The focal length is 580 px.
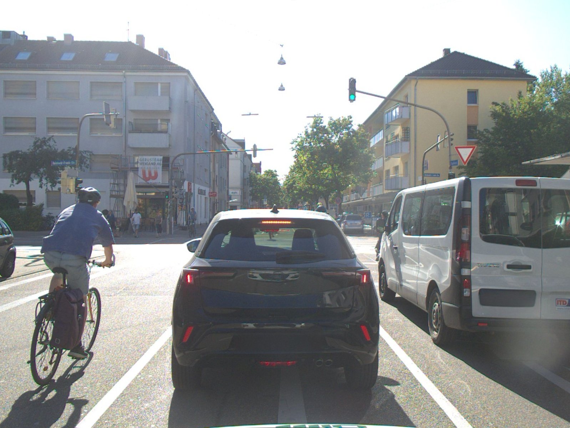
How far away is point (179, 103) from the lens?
4682cm

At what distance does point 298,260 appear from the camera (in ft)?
15.0

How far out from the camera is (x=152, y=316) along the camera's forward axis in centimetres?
863

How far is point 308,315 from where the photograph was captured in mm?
4489

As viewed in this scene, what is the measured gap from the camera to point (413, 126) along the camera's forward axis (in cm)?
4709

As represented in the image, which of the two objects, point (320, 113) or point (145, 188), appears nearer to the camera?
point (145, 188)

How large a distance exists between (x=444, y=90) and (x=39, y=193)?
33.9 metres

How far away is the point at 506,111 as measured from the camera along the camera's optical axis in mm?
40926

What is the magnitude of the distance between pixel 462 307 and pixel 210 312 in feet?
9.94

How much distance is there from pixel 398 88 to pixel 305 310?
48.1 m

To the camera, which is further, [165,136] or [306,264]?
[165,136]

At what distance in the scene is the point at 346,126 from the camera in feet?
187

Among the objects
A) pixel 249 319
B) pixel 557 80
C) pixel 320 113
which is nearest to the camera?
pixel 249 319

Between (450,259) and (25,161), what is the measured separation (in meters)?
37.7

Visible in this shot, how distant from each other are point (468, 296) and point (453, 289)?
0.23 m

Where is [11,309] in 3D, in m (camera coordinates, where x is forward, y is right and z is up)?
(9.28, -4.38, -1.45)

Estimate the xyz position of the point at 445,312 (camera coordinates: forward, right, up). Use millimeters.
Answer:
(6846, 1911, -1117)

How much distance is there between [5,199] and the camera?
1635 inches

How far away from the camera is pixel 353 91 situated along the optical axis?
22188 millimetres

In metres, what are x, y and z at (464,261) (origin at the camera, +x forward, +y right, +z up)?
(6.23, 1.95, -0.49)

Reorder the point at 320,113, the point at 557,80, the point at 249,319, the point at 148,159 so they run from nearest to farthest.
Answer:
the point at 249,319 < the point at 148,159 < the point at 557,80 < the point at 320,113

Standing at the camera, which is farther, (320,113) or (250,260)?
(320,113)

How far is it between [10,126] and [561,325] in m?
48.6
